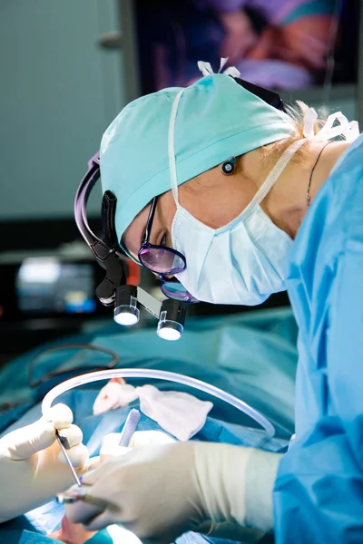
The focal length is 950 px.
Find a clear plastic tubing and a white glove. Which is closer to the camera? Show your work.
Clear plastic tubing: pixel (156, 377), depth ≈ 121.3 cm
White glove: pixel (181, 489), depth ≈ 92.1 cm
Depths: 92.1 < 121.3
Closer to the camera: white glove
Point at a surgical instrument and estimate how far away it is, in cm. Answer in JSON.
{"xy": [67, 458], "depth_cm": 101.8}
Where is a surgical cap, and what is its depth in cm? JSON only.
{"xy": [194, 137], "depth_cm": 106.8}
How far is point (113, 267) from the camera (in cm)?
114.3
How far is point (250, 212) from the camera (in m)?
1.058
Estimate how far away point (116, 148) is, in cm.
109.9
